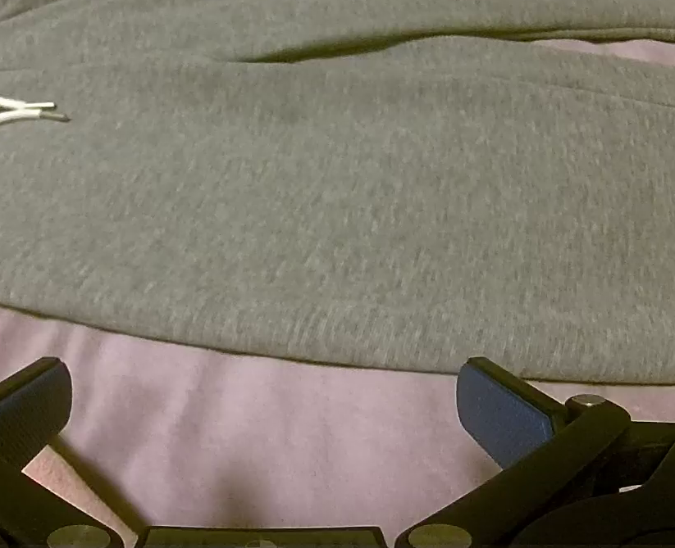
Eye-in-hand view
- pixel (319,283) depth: 283 millimetres
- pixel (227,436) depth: 250 millimetres
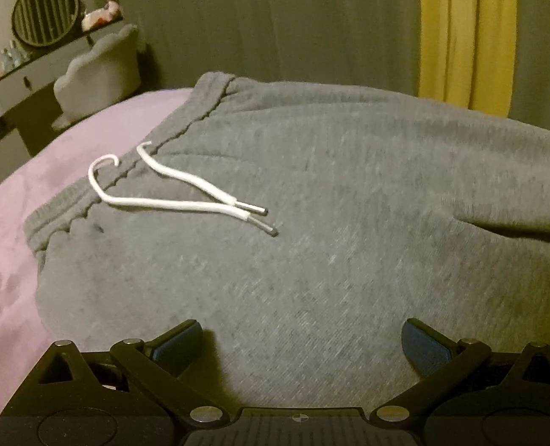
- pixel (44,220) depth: 250 millimetres
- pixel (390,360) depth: 126 millimetres
